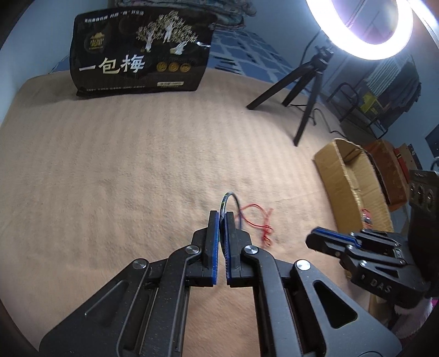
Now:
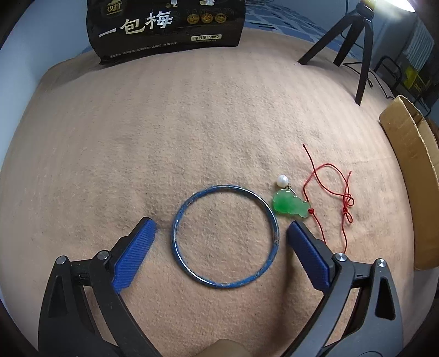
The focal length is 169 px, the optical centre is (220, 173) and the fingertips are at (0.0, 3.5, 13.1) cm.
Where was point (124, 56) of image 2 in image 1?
[99, 92]
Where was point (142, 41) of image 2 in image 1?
[116, 81]
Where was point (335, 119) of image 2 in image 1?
[267, 165]
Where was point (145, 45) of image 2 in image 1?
[118, 85]
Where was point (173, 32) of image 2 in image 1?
[143, 77]
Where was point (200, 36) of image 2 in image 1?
[165, 82]
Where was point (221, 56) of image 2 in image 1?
[181, 105]
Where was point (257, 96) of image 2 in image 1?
[204, 150]
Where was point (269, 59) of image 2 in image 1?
[220, 108]
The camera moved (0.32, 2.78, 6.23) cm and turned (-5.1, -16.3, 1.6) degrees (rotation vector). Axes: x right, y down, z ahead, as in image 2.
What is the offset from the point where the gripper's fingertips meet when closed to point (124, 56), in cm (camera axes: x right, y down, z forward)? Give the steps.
In image 1: (99, 92)
Lens distortion: too large to triangulate
Estimated depth ≈ 18.5 cm
Right of the camera ≈ -14.8 cm
Down from the camera ≈ -18.1 cm
From the fingertips = (right, down, depth) − fingertips = (-14.8, -18.1, 18.5) − (0.0, 3.5, 13.1) = (-14.8, -21.6, 5.4) cm
Between the fingers? no
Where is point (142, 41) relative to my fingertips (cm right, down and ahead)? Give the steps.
In image 1: (116, 81)
Lens distortion: too large to triangulate
Estimated depth ≈ 17.1 cm
Right of the camera ≈ -11.3 cm
Down from the camera ≈ -19.1 cm
From the fingertips = (right, down, depth) − fingertips = (-11.3, -19.1, 17.1) − (0.0, 3.5, 13.1) = (-11.3, -22.6, 4.0) cm
Between the fingers? no
